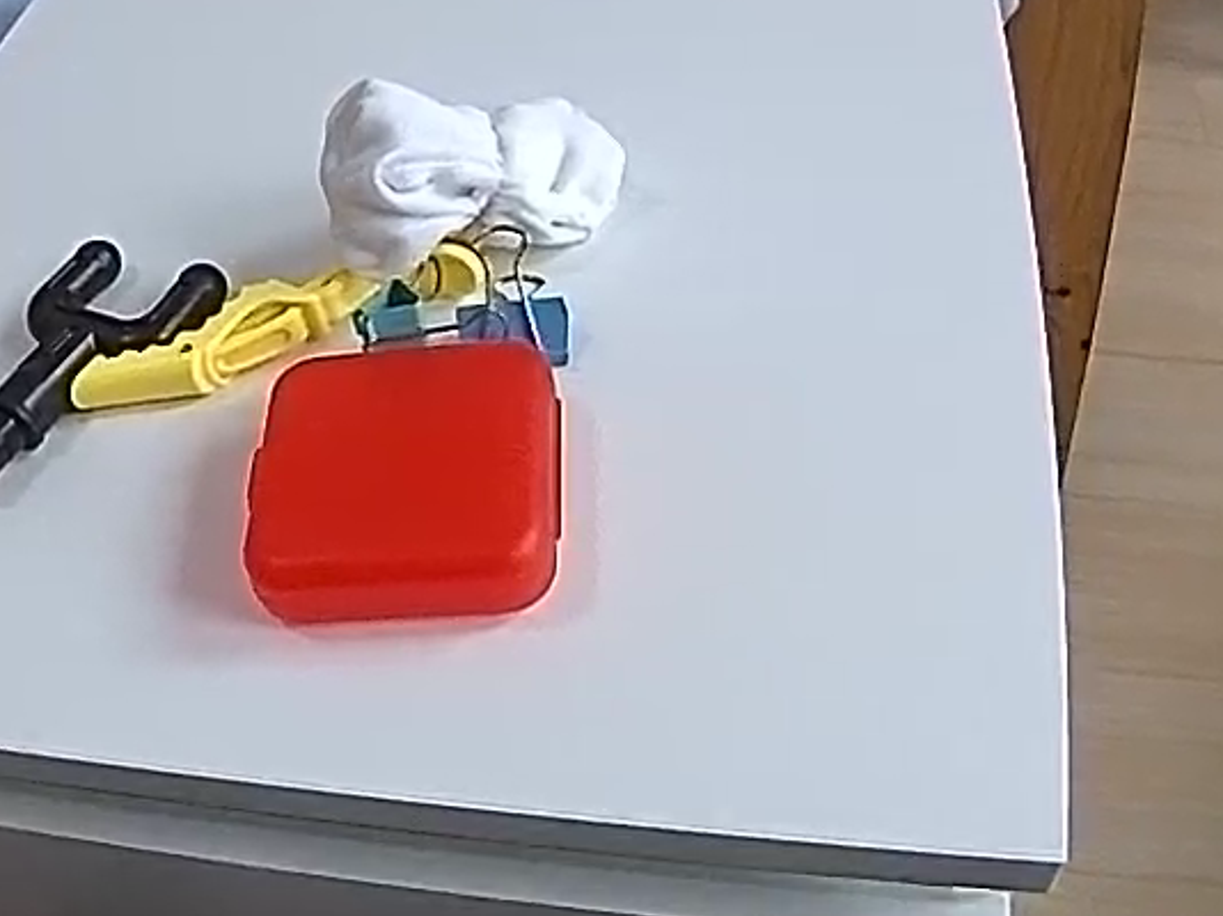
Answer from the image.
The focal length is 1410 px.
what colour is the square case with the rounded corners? it's red.
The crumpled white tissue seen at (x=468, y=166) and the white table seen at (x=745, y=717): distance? Roughly 14.5 centimeters in a straight line.
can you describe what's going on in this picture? a few small things are grouped together on a smooth white tabletop, including a rounded plastic case, some clips and a bundled-up white cloth. a dark forked object pokes in from the left. past the right side of the table you can see light wood-look flooring.
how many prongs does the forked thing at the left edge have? it has two prongs.
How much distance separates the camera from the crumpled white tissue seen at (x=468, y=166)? The camera is 31.4 centimeters from the crumpled white tissue seen at (x=468, y=166).
